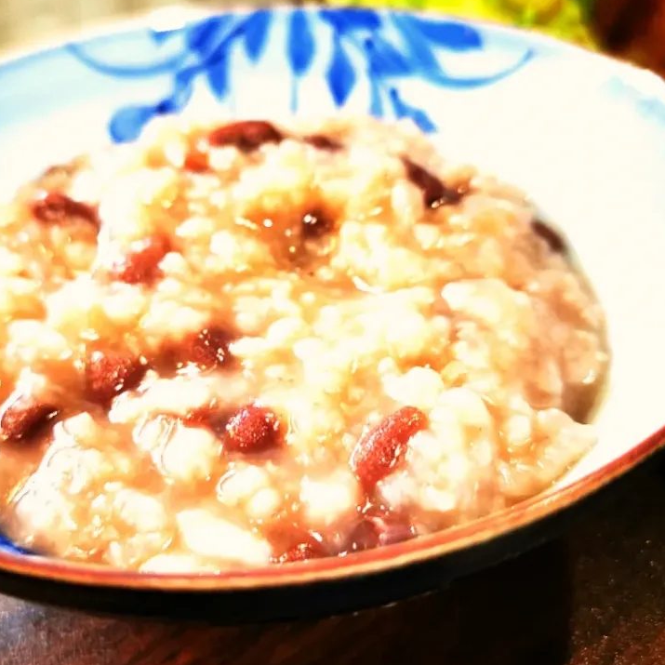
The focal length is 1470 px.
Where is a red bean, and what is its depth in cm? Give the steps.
Pixel: (384, 445)
Opposite edges: (357, 477), (416, 407)
Size in the image = sqrt((416 - 357)^2 + (477 - 407)^2) = 92 px
Physical size ≈ 1.4 cm
Depth = focal length * physical size / size in the image = 1470 * 1.4 / 92 = 22.4 cm
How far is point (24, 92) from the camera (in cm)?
29.6
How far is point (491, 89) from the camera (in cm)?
29.4
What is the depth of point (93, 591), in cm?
18.7
